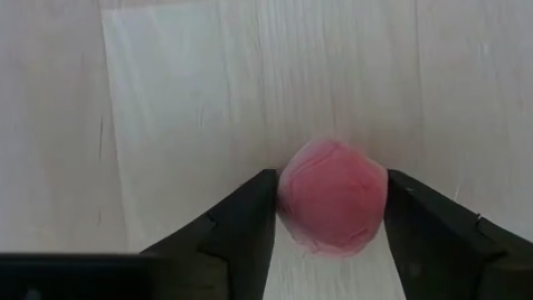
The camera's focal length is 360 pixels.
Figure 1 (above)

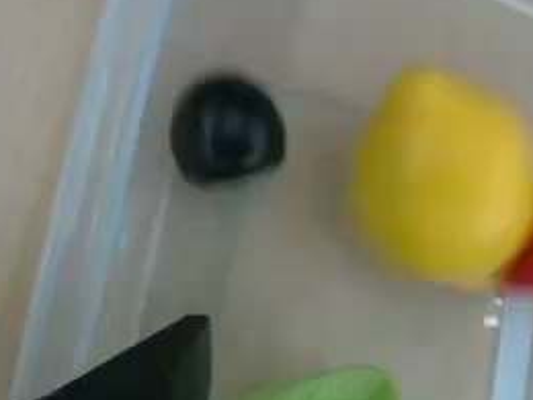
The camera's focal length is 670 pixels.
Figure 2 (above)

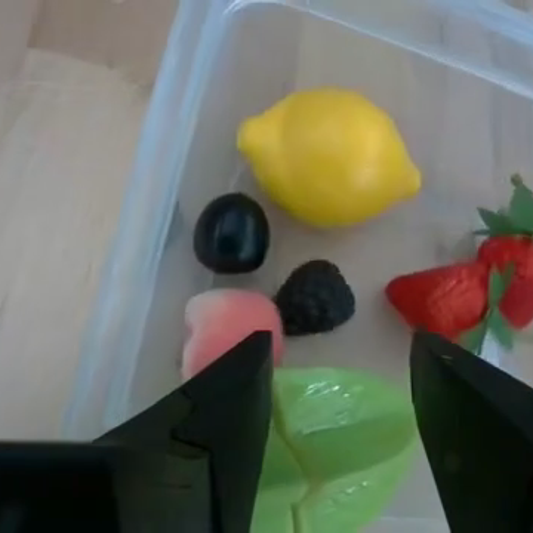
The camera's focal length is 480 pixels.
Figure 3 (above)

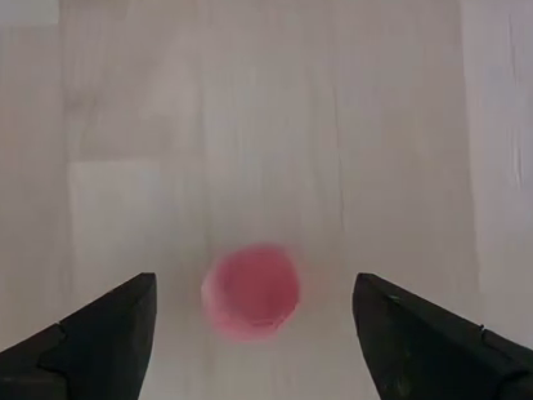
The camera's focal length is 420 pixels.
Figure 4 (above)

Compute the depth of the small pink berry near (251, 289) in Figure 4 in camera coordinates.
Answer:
Its depth is about 14.3 centimetres.
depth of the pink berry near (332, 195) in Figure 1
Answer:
9.0 centimetres, roughly.
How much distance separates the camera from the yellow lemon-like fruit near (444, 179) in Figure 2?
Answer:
14.5 centimetres or so.
